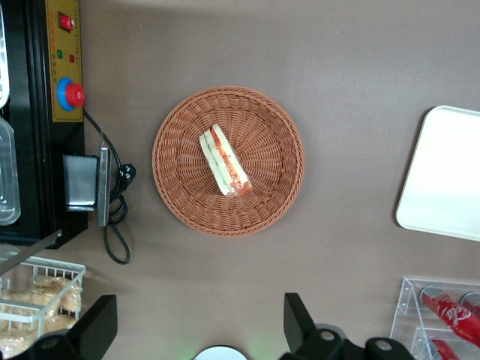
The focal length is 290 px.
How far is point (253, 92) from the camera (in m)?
0.532
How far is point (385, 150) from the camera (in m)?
0.605
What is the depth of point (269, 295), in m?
0.670
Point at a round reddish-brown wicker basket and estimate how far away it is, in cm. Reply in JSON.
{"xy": [260, 131], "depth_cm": 58.1}
